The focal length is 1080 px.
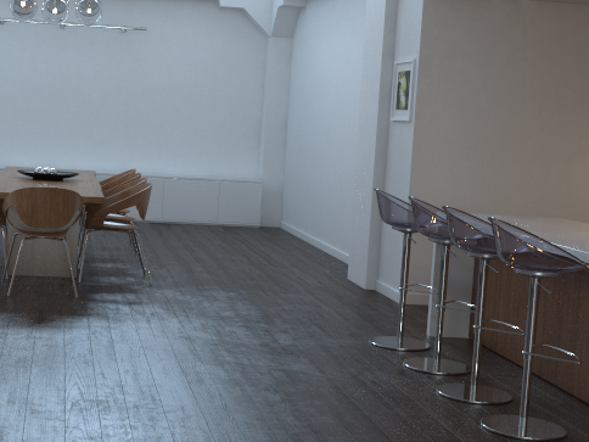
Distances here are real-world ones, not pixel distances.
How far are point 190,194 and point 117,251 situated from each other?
3359mm

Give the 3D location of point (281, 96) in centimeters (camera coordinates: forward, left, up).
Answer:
(1451, 18, 167)

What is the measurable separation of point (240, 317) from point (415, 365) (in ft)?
5.46

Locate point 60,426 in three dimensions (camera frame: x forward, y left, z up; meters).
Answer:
(4.75, 1.04, -0.92)

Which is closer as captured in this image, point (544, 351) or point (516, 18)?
point (544, 351)

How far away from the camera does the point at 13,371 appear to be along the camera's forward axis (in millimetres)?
5660

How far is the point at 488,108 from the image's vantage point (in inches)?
351

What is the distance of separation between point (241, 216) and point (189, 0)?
298 cm

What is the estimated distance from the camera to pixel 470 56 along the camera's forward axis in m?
8.83

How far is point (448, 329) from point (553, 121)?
2356 millimetres

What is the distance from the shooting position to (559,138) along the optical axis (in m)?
9.05

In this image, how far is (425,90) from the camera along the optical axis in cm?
878

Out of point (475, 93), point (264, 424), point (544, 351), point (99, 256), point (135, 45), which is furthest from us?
point (135, 45)

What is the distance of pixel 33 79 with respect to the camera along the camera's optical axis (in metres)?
14.1

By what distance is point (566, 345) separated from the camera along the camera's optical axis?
6.23 meters

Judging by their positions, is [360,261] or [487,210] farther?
[360,261]

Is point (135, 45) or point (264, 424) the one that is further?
point (135, 45)

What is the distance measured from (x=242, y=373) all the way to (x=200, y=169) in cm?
881

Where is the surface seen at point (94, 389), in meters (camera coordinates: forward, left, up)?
(5.45, 1.02, -0.86)

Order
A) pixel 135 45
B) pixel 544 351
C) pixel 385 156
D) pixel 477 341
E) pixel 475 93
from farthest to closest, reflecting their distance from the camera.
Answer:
pixel 135 45 > pixel 385 156 > pixel 475 93 > pixel 544 351 > pixel 477 341

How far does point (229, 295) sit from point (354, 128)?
3.20 m

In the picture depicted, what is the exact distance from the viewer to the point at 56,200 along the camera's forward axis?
7958 millimetres

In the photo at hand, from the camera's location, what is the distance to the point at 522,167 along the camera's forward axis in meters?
9.01
